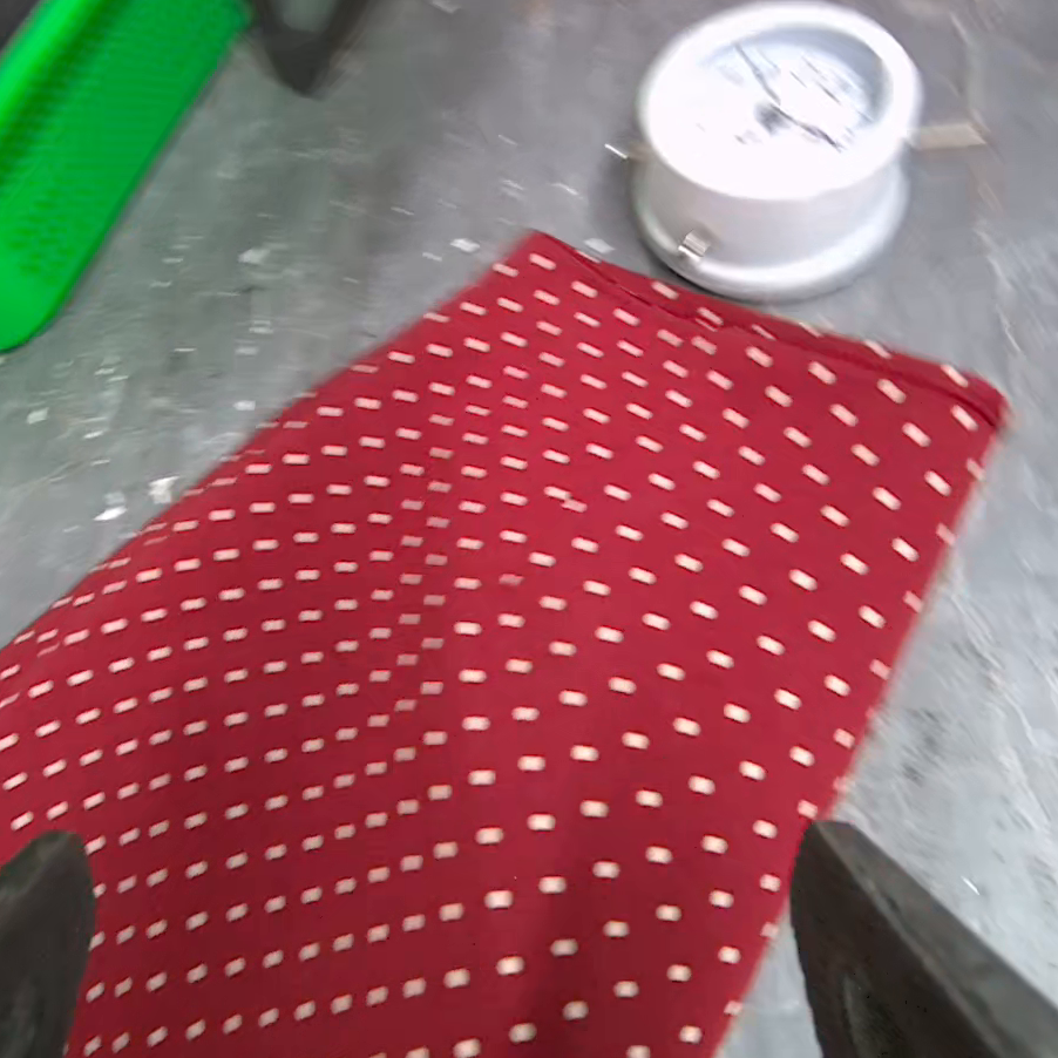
Q: In a selfie-style mirrored version of this photo, is the white alarm clock on the left side?
A: yes
Q: If this photo were cut into a left photo and a right photo, which one, right or left, would the white alarm clock mostly fit into?
A: right
